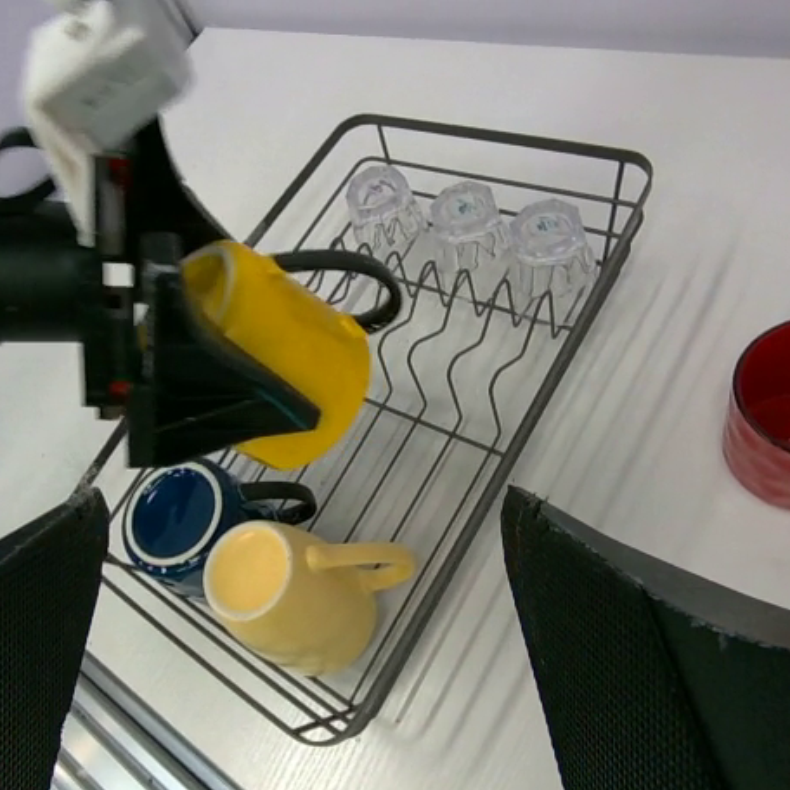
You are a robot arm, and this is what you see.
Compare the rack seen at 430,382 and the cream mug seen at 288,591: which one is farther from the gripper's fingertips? the rack
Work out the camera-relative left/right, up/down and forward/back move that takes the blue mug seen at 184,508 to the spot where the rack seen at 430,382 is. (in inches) right: 6.9 inches, then up: 3.3 inches, then forward: 3.9 inches
